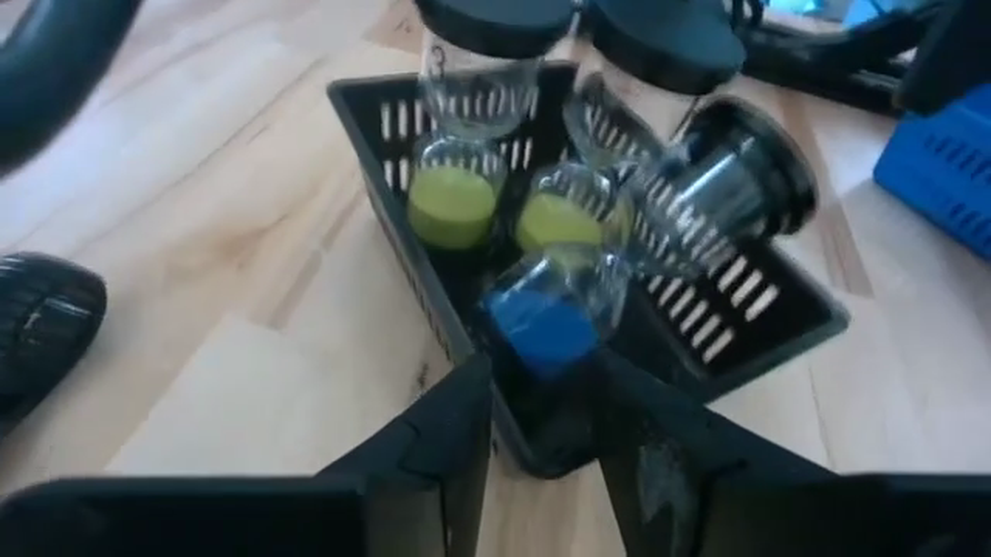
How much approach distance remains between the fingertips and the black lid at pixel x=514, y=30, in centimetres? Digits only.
5
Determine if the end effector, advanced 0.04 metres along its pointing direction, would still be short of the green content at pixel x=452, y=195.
yes
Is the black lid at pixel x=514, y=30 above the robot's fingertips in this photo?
yes
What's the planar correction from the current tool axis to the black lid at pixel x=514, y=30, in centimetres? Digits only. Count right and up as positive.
(-1, 7)
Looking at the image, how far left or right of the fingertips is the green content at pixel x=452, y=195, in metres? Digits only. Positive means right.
-0.03
